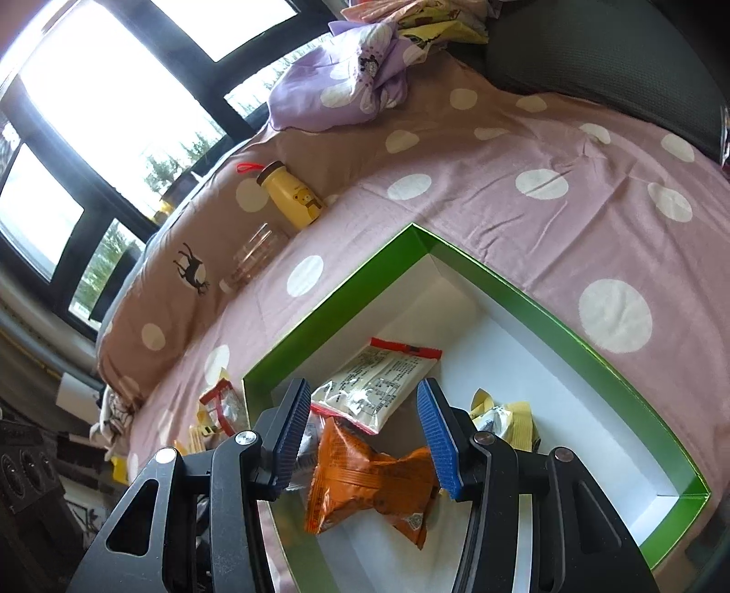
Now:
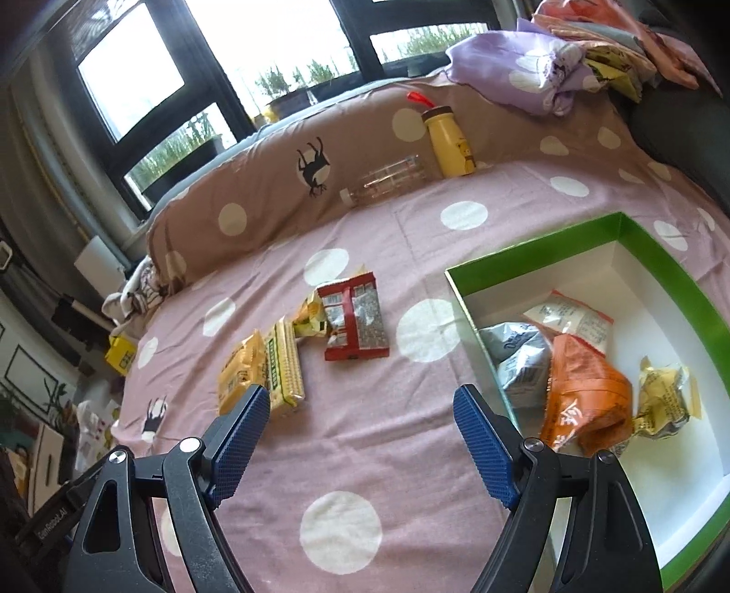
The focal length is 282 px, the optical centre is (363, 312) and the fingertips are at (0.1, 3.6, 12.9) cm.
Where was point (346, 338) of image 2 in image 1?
[226, 434]
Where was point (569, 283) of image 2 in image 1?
[393, 320]
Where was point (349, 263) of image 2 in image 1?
[229, 359]
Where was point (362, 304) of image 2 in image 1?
[228, 403]
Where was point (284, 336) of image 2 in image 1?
[193, 441]
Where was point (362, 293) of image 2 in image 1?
[226, 395]
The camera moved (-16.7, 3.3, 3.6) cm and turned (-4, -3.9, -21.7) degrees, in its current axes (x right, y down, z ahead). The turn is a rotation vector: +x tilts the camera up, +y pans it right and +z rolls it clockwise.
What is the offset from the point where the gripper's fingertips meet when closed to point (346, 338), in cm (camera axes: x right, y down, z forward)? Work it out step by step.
In image 1: (226, 434)
Lens distortion: too large to triangulate
Depth by eye ~ 27.1 cm
Right of the camera = (x - centre x) * depth / focal length = (346 - 363) * 27.1 / 282 = -1.6 cm
Down from the camera = (y - centre y) * depth / focal length = (338 - 312) * 27.1 / 282 = 2.5 cm
From the fingertips = (right, down, depth) - fingertips = (-1.6, 2.5, 27.1) - (0.1, 3.6, 12.9) = (-1.7, -1.1, 14.2) cm
Between the fingers? no
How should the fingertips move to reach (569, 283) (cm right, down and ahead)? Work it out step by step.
In image 1: (393, 320)
Lens distortion: too large to triangulate
Depth by eye ~ 22.7 cm
Right of the camera ~ 20.7 cm
Down from the camera ~ -2.9 cm
From the fingertips = (right, down, depth) - fingertips = (20.7, -2.9, 22.7) - (0.1, 3.6, 12.9) = (20.6, -6.5, 9.8) cm
Between the fingers? no
